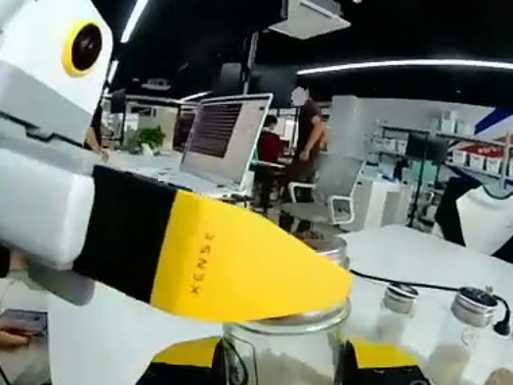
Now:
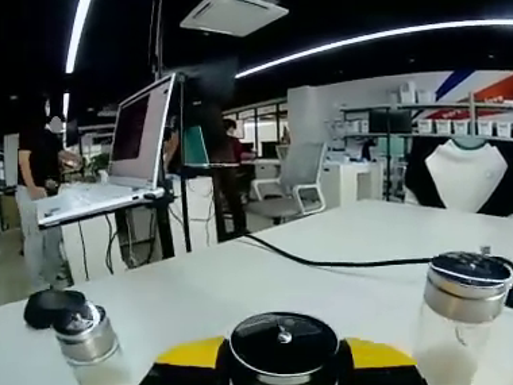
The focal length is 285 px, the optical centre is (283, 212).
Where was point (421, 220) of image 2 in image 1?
[443, 253]
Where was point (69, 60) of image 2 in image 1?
[126, 30]
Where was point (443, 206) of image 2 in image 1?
[463, 243]
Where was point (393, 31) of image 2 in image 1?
[444, 61]
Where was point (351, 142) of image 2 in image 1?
[386, 159]
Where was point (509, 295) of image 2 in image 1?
[499, 323]
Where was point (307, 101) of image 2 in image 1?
[349, 111]
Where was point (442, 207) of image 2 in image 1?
[462, 244]
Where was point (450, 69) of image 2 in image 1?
[492, 106]
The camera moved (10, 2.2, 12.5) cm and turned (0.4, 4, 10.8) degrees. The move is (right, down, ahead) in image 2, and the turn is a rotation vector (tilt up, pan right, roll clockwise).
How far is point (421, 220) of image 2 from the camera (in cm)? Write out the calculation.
Same point in image 1: (443, 253)
Lens distortion: too large to triangulate
Estimated depth ≈ 72.4 cm
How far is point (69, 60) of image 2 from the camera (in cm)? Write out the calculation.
Same point in image 1: (126, 30)
Lens distortion: too large to triangulate
Estimated depth ≈ 281.5 cm
